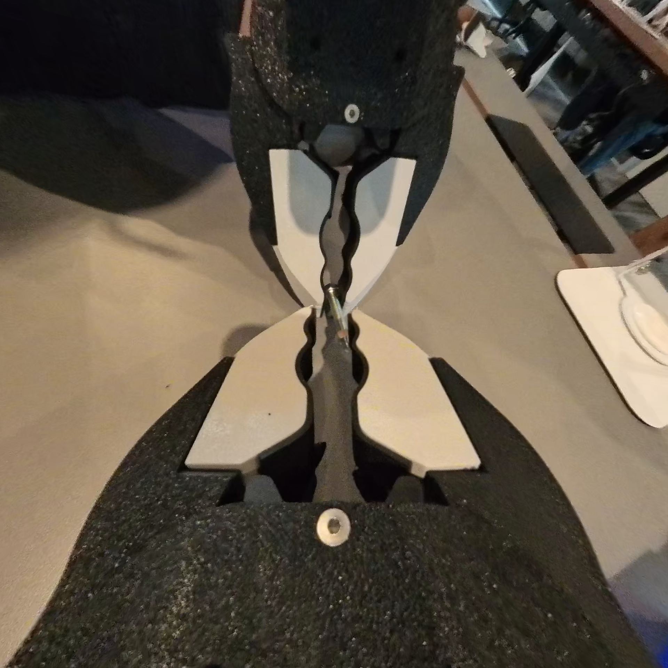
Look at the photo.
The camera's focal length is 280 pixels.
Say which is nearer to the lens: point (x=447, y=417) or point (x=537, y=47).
Point (x=447, y=417).
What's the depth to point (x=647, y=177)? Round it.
135 centimetres.
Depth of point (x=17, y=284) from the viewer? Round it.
13 centimetres.
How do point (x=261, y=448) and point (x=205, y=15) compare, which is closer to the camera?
Point (x=261, y=448).
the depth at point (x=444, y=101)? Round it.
11 centimetres.
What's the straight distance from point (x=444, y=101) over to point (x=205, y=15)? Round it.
14 centimetres.
